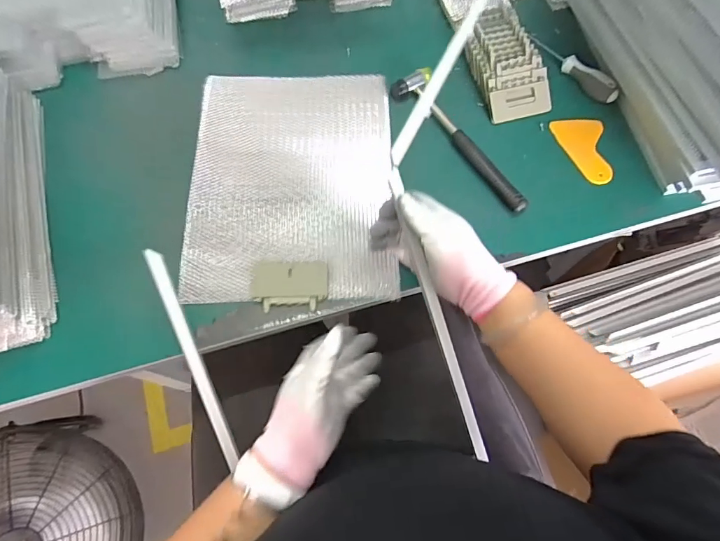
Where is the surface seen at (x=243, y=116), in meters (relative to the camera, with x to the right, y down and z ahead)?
(-0.156, -0.205, 0.577)

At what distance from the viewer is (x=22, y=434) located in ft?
2.798

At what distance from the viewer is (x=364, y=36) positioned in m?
0.645

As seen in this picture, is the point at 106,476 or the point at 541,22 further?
the point at 106,476

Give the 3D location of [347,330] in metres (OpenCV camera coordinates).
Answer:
(-0.014, 0.067, 0.482)

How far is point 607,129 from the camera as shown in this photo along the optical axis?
1.943 ft

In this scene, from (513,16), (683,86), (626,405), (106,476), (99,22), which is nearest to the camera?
(626,405)

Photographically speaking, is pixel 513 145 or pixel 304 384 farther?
pixel 513 145

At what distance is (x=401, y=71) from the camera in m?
0.618

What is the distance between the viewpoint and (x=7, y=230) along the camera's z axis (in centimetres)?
46.2

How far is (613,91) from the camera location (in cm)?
58.1

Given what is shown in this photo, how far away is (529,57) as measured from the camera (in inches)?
22.95

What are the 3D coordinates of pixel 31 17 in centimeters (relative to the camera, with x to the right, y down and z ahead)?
(-41.9, -32.2, 54.9)

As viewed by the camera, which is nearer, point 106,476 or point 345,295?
point 345,295

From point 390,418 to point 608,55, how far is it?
0.567 m

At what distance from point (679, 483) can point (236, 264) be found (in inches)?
17.57

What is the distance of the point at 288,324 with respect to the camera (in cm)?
48.6

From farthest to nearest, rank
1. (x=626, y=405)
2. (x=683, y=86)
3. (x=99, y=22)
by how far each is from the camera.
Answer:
1. (x=99, y=22)
2. (x=683, y=86)
3. (x=626, y=405)

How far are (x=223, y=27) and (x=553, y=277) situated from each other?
3.430 feet

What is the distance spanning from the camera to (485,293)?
1.319 ft

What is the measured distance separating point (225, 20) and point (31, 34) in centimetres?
24.9

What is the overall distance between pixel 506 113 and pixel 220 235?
1.330ft

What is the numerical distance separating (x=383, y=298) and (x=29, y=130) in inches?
19.86
